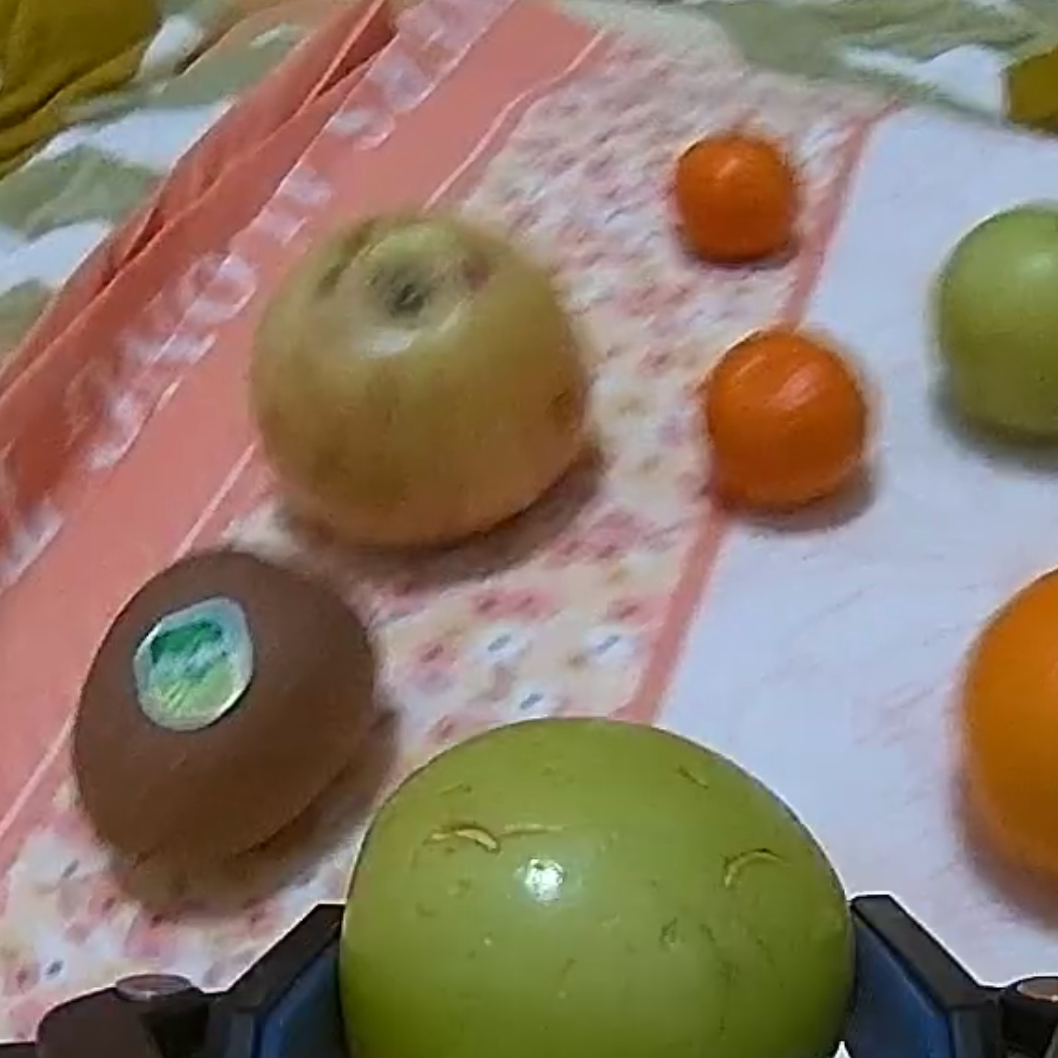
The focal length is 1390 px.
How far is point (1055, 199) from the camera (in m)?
0.370
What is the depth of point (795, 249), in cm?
36.1
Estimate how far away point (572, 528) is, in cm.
29.7
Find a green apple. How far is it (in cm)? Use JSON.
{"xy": [1045, 292], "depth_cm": 27.6}
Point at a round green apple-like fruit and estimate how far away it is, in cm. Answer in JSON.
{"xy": [591, 936], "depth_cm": 12.1}
